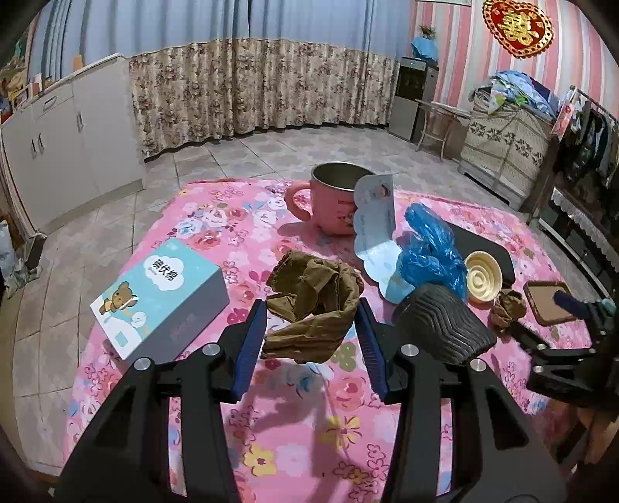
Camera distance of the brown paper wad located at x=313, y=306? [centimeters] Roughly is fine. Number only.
11
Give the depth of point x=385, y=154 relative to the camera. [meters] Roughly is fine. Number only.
1.95
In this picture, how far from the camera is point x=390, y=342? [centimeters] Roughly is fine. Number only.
8
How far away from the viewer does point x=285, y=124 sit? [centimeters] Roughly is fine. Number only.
220
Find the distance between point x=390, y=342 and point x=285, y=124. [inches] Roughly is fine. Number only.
98
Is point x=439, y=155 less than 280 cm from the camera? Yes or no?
Yes.
